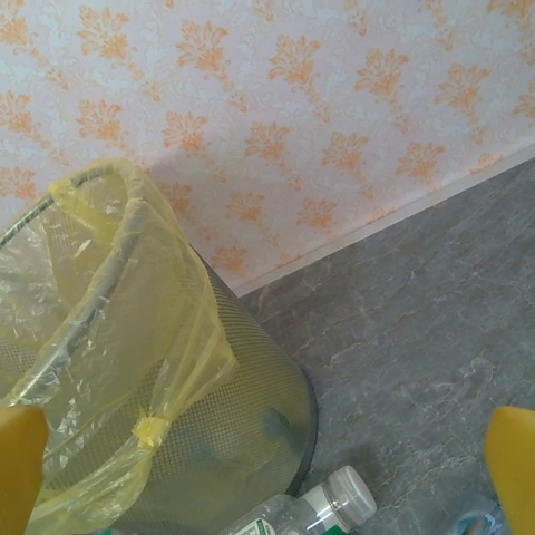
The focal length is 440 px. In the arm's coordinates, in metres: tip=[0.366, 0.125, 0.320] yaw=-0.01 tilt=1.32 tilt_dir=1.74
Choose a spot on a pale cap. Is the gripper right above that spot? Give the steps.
Pale cap: at (334, 502)
Where the gripper would land: below the image
Error right in the image ≈ -0.107 m
Error up in the image ≈ 0.072 m
Image right, in the arm's axes = (cos(yaw), sin(yaw)) = (cos(-0.01), sin(-0.01)) = (1.000, -0.010)
Image up, in the arm's axes = (-sin(yaw), cos(yaw)) = (0.010, 1.000)
Move = error right × image right + error up × image up = -0.107 × (1.000, -0.010) + 0.072 × (0.010, 1.000) = (-0.106, 0.073) m
New position = tip + move = (0.366, 0.125) + (-0.106, 0.073) = (0.260, 0.198) m
Distance to move = √((-0.106)² + 0.073²) = 0.129 m
Lined up (within 0.02 m)? 0.129 ≥ 0.02, so no
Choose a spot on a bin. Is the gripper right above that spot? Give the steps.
Bin: at (129, 368)
Where the gripper would land: below the image
Error right in the image ≈ -0.121 m
Error up in the image ≈ 0.086 m
Image right, in the arm's axes = (cos(yaw), sin(yaw)) = (cos(-0.01), sin(-0.01)) = (1.000, -0.010)
Image up, in the arm's axes = (-sin(yaw), cos(yaw)) = (0.010, 1.000)
Move = error right × image right + error up × image up = -0.121 × (1.000, -0.010) + 0.086 × (0.010, 1.000) = (-0.120, 0.087) m
New position = tip + move = (0.366, 0.125) + (-0.120, 0.087) = (0.246, 0.212) m
Distance to move = √((-0.120)² + 0.087²) = 0.148 m
Lined up (within 0.02 m)? 0.148 ≥ 0.02, so no
